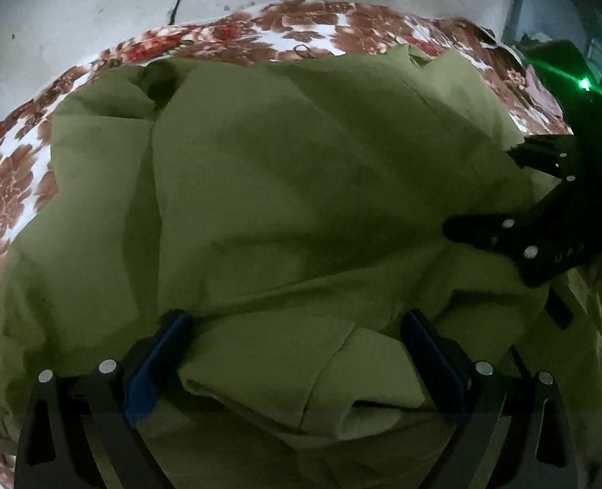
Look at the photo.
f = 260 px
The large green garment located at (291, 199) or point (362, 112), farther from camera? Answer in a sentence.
I think point (362, 112).
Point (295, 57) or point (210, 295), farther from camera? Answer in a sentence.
I think point (295, 57).
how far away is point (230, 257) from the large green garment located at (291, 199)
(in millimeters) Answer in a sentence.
The distance is about 41mm.
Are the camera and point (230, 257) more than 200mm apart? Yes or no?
no
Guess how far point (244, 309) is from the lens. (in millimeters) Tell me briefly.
109mm, roughly.
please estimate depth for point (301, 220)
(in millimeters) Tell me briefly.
Roughly 125mm from the viewpoint.
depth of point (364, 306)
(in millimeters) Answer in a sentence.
It's about 120mm away.
